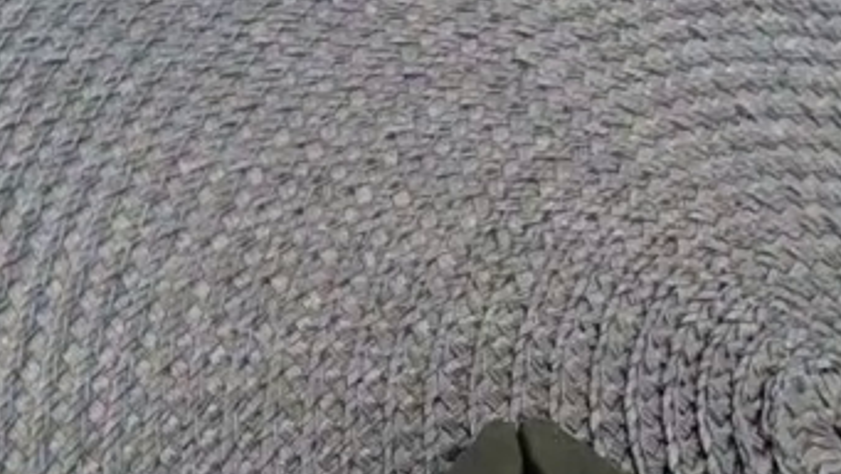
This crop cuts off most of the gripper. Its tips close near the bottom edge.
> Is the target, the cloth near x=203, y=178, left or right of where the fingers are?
left
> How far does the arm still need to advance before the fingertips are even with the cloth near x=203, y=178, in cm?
1.6
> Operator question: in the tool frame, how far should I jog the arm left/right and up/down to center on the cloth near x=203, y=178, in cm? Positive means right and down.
[-4.4, -3.6]
